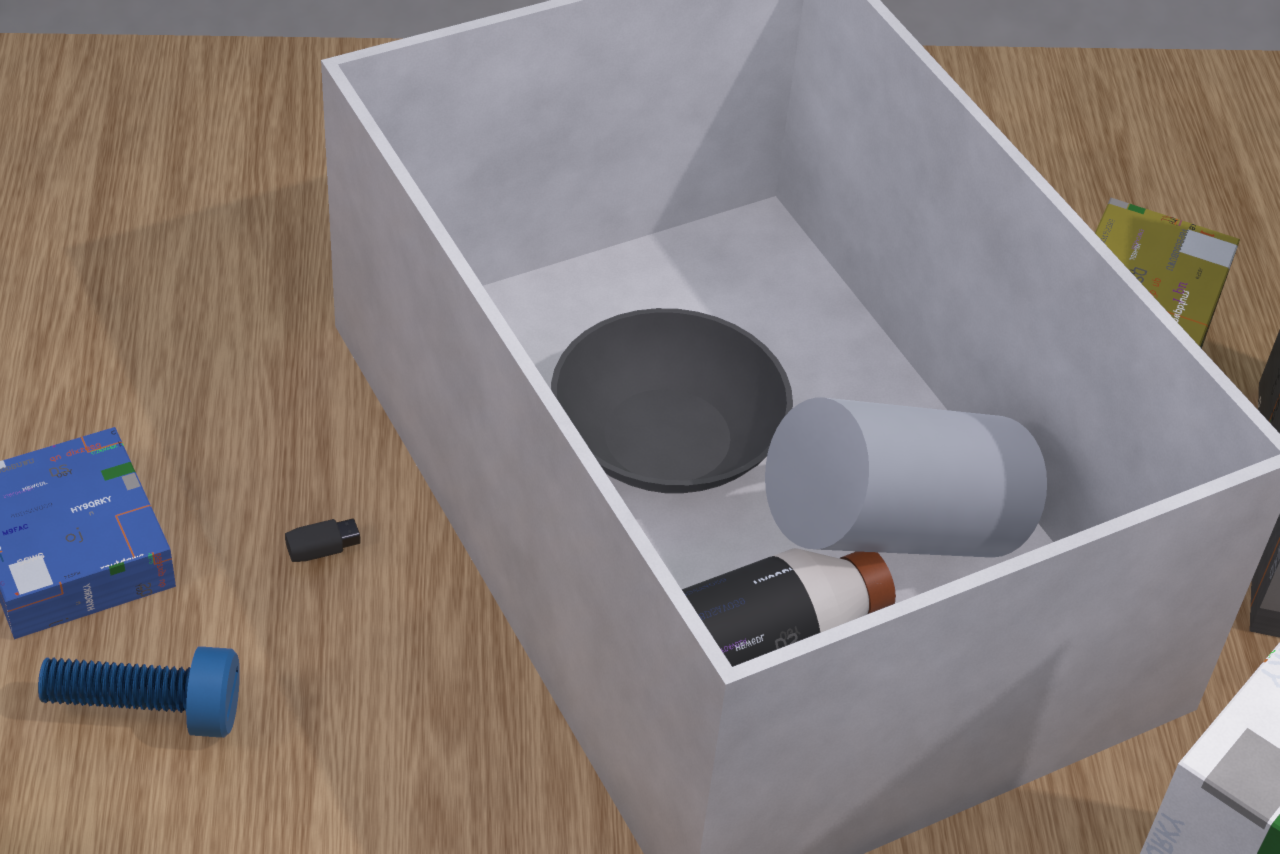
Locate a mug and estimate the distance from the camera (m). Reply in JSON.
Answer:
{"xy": [904, 479], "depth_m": 0.957}

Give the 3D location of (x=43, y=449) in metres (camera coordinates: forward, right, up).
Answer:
(1.031, -0.274, -0.010)

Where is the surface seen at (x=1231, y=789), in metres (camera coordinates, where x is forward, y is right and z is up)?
(0.646, 0.170, -0.104)

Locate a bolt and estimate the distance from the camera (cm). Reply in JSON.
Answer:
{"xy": [152, 687], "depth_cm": 95.0}

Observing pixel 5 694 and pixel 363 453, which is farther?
pixel 363 453

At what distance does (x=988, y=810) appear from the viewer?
96.4cm

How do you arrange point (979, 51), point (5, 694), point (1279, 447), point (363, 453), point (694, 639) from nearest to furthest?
point (694, 639) < point (1279, 447) < point (5, 694) < point (363, 453) < point (979, 51)

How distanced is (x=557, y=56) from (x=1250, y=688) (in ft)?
1.718

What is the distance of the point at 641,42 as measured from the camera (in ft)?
3.577

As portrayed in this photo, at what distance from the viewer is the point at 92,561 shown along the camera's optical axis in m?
0.989

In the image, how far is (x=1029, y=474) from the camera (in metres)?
1.007

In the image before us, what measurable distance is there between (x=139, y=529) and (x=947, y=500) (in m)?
0.359

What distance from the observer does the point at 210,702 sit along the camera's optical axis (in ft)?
3.079

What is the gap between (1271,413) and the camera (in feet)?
3.593

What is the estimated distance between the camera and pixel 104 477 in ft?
3.353

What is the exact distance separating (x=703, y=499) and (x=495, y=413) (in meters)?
0.165

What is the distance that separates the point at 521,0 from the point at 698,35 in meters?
1.584

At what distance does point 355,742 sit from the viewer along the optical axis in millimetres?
967

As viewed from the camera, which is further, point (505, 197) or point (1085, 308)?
point (505, 197)
